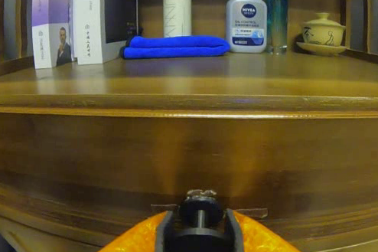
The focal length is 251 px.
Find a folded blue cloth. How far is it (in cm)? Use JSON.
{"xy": [175, 46], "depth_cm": 30.4}
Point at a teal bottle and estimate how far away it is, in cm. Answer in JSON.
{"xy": [277, 14], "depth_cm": 34.7}
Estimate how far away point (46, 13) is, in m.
0.24
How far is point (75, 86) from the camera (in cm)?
15.6
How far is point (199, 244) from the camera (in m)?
0.10
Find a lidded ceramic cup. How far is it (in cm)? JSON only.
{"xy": [324, 33], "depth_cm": 35.2}
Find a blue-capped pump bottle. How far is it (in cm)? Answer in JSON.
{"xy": [246, 18], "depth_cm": 33.6}
